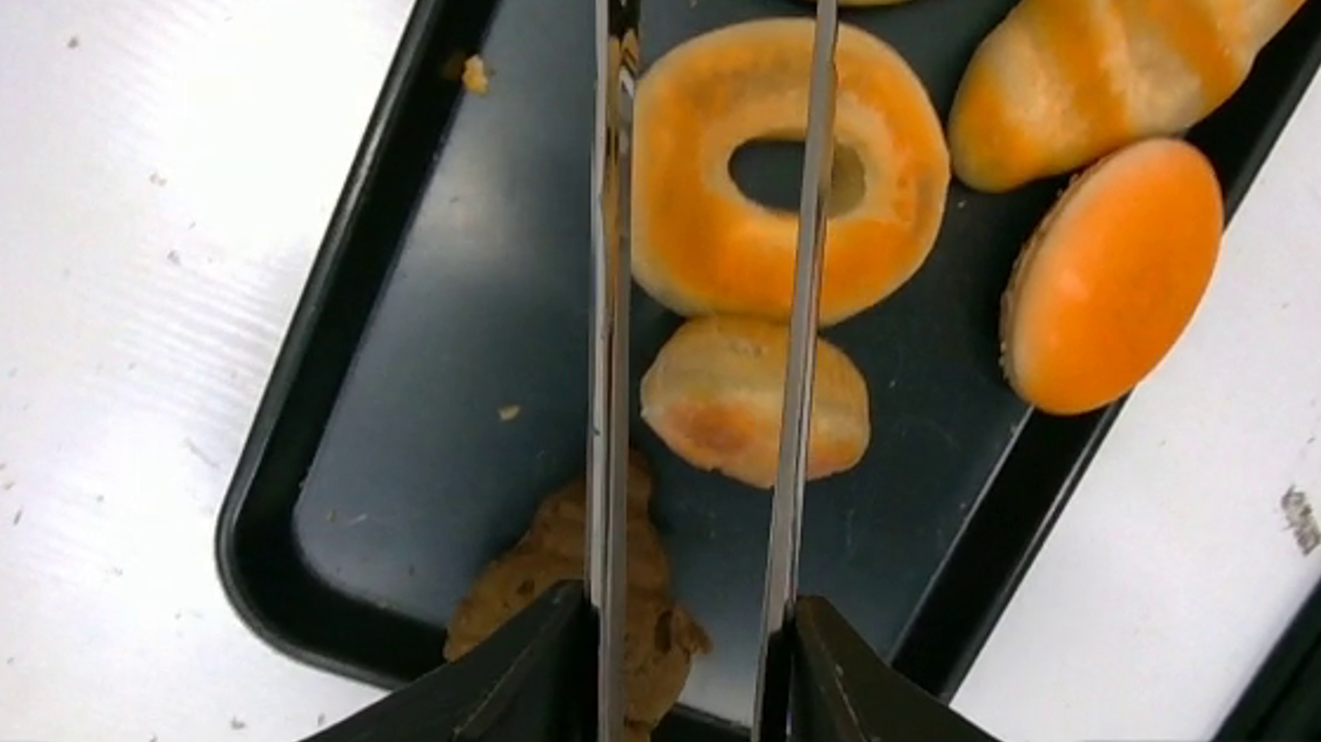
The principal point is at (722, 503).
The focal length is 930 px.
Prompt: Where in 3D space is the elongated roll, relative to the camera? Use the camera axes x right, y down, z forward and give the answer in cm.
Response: [11.1, -12.6, 24.7]

